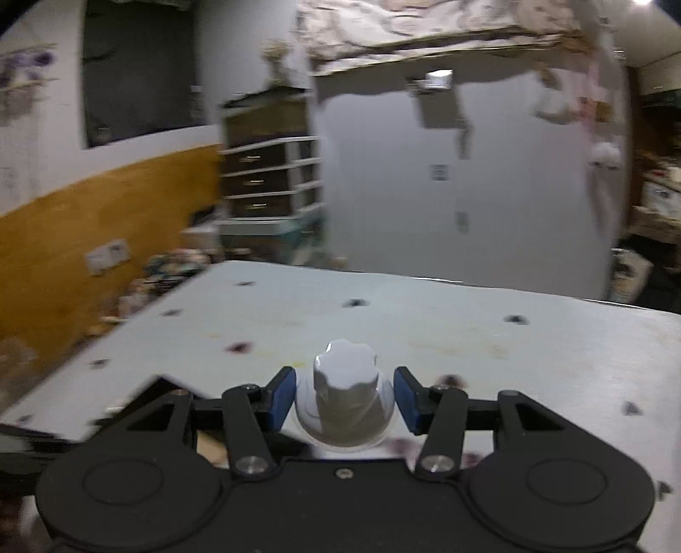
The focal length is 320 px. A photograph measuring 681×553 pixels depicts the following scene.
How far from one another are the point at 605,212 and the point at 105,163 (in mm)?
1777

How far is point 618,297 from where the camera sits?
808 mm

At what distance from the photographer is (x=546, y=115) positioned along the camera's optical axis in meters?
0.73

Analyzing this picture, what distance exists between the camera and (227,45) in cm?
105.1

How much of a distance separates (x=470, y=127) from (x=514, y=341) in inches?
31.69

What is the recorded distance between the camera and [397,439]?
0.913 ft

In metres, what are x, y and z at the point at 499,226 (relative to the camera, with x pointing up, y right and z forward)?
(0.235, 0.523, 0.986)

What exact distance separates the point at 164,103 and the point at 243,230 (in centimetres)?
79.2

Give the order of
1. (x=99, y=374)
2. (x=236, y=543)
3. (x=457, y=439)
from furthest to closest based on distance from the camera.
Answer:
(x=99, y=374) > (x=457, y=439) > (x=236, y=543)

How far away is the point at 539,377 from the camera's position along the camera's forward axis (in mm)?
319

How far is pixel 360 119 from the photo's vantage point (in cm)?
102.7

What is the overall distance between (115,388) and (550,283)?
1239mm

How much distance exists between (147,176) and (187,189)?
0.22m

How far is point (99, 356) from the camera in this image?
0.42 meters

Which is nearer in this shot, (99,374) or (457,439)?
(457,439)

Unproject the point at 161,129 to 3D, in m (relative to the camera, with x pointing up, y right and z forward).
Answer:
(0.747, -0.840, 1.105)

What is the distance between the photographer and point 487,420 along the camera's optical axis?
8.2 cm

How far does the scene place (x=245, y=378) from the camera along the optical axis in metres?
0.38

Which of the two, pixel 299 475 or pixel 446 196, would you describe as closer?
pixel 299 475

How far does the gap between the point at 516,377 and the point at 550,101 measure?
2.979ft

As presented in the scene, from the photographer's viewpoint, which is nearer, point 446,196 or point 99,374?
point 99,374

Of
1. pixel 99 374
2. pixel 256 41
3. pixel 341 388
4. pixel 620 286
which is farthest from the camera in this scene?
pixel 256 41

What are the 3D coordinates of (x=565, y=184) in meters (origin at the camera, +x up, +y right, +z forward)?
(0.359, 0.706, 0.808)
